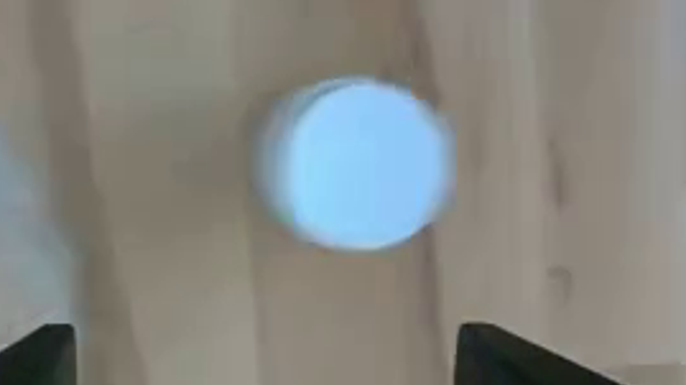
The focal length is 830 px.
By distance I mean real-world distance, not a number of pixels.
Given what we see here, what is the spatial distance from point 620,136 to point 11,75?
183mm

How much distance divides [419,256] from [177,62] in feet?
0.31

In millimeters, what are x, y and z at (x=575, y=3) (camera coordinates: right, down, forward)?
(67, -55, 261)

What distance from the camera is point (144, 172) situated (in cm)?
24.4

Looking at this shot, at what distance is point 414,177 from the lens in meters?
0.19

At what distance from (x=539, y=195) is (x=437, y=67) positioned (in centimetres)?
5.0

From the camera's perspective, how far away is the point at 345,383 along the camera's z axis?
0.851 feet

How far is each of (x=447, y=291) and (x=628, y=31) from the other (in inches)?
3.67

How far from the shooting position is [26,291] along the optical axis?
240 millimetres

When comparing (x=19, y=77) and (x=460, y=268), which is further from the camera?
(x=460, y=268)

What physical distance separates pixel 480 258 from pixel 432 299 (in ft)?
0.06

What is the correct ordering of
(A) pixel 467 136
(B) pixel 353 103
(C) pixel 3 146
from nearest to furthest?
(B) pixel 353 103, (C) pixel 3 146, (A) pixel 467 136

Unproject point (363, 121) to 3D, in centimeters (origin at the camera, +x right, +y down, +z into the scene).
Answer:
(0.4, -1.5, 18.5)

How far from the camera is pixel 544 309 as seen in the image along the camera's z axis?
26.8 cm

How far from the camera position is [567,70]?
262 millimetres

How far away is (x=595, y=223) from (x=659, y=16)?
6.3cm

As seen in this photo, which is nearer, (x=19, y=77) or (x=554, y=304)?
(x=19, y=77)

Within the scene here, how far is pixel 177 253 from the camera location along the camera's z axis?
0.25 metres

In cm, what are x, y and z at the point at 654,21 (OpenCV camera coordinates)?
(9.0, -5.0, 26.5)

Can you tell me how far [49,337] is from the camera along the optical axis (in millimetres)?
95

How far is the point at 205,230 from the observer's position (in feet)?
0.81

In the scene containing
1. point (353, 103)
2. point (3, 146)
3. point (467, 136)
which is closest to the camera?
point (353, 103)

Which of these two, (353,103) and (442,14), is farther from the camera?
(442,14)
